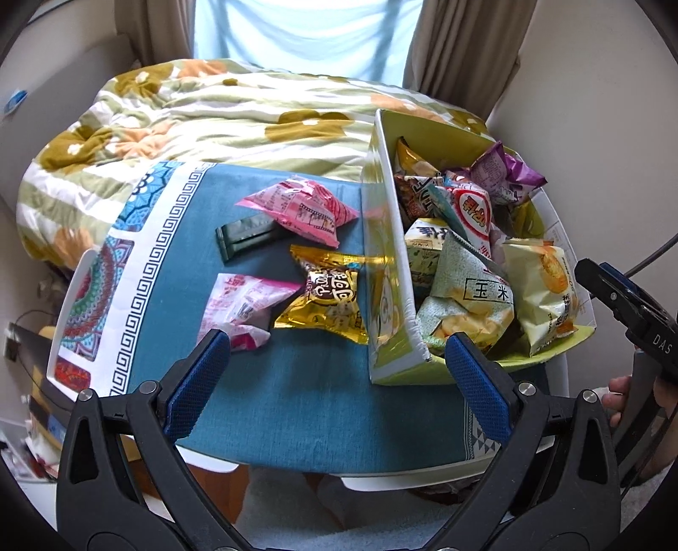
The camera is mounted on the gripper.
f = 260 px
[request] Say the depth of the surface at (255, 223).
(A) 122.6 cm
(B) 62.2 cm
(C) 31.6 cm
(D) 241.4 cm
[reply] (C) 31.6 cm
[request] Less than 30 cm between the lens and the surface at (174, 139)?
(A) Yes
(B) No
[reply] (B) No
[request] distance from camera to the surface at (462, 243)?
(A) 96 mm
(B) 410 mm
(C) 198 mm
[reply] (C) 198 mm
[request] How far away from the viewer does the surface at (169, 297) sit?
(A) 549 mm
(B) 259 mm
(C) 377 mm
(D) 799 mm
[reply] (B) 259 mm
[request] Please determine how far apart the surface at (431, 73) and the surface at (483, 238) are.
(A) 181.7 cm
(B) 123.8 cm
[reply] (B) 123.8 cm
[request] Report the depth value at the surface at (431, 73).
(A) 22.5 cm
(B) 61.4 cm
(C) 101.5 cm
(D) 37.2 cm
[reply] (C) 101.5 cm
